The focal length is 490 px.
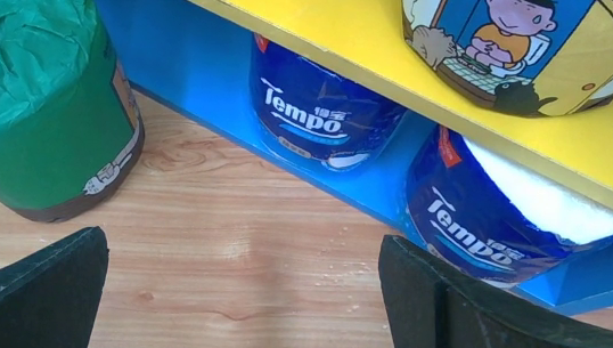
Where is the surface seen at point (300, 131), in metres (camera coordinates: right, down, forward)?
(-0.004, -0.026, 0.301)

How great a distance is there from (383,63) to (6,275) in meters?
0.18

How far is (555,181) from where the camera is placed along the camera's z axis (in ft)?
0.77

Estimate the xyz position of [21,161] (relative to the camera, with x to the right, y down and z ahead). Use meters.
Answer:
(-0.150, -0.007, 0.244)

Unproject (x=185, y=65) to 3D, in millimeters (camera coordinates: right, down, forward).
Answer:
(-96, -85, 378)

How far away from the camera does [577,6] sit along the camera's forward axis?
172 millimetres

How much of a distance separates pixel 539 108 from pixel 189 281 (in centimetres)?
22.5

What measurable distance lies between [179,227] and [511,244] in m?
0.20

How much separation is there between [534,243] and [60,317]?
207 mm

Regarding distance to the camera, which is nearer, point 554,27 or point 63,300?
point 63,300

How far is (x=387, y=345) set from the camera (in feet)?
1.04

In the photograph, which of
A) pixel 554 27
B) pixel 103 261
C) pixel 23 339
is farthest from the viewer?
pixel 554 27

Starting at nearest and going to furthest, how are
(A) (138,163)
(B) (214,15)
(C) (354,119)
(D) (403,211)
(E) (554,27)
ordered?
(E) (554,27)
(C) (354,119)
(D) (403,211)
(A) (138,163)
(B) (214,15)

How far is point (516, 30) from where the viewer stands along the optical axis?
187 millimetres

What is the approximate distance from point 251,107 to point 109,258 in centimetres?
14.8

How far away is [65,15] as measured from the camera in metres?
0.24

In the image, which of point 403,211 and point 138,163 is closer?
point 403,211

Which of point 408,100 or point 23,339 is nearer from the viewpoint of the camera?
point 23,339

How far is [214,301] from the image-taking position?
0.31 metres

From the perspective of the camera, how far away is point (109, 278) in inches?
12.20

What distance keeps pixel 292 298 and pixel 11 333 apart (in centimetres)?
24.3

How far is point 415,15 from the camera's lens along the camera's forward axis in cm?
22.1

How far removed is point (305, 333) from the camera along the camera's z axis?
0.31 meters
